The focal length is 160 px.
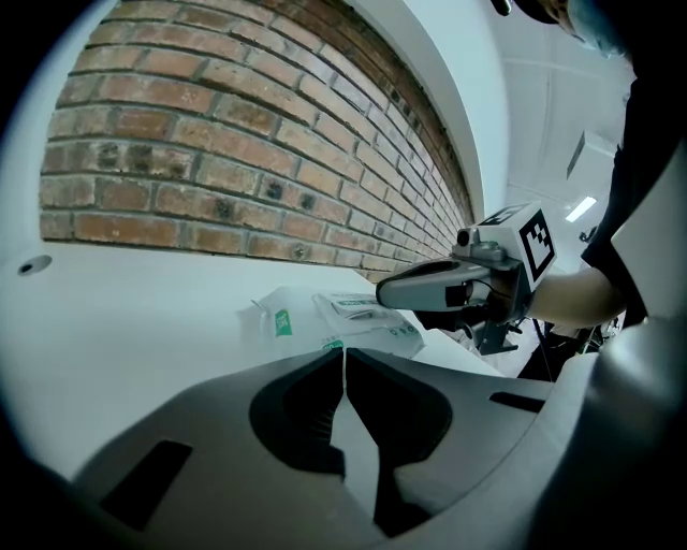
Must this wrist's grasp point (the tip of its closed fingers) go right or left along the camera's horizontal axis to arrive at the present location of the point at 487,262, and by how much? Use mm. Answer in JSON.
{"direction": "right", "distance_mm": 129}

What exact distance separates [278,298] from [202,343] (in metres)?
0.09

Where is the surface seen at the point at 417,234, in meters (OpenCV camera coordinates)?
(0.361, -0.176, 0.749)

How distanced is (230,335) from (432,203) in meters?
0.91

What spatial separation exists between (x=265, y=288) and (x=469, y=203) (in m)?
1.63

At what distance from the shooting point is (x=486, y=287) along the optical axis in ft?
0.40

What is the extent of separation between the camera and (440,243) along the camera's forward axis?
102.9 centimetres

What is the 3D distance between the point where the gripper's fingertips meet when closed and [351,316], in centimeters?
4.5

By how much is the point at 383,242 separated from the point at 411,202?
214mm

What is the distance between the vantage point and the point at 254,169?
0.25 meters

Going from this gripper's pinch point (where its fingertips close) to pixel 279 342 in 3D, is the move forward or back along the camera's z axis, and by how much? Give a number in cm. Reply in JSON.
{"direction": "forward", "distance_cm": 2.0}

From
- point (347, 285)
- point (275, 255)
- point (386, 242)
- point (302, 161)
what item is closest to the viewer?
point (302, 161)

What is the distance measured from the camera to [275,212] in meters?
0.32

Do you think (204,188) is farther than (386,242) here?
No

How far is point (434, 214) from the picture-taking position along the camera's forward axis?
2.572ft

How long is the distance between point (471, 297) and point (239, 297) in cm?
27.8

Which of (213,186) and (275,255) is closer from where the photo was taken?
(213,186)

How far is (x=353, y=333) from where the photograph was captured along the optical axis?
140 mm

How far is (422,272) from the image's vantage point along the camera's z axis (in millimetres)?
178

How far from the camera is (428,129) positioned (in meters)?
0.48

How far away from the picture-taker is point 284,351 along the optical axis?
4.86 inches

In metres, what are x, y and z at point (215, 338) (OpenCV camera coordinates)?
(-0.130, 0.069, 0.131)

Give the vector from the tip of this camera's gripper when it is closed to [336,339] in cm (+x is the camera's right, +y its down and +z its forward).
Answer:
(-1.4, 0.6, 2.2)

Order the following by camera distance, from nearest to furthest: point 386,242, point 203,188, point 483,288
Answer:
point 483,288 < point 203,188 < point 386,242

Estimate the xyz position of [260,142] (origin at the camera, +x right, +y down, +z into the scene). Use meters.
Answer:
(-0.155, -0.239, 0.235)

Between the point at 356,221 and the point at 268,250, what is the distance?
264 mm

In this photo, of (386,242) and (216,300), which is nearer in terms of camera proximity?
(216,300)
